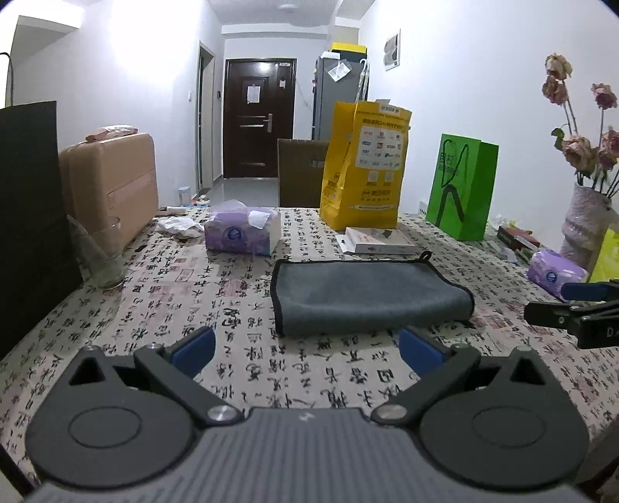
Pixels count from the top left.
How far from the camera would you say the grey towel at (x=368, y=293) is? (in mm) 406 millimeters
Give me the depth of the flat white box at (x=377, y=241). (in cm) 57.9 centimeters
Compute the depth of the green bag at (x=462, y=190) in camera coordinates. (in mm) 656 millimeters
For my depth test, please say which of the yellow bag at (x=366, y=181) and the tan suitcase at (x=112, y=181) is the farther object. the yellow bag
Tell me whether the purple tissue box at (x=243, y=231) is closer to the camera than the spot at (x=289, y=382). no
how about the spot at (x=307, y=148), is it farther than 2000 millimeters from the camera no
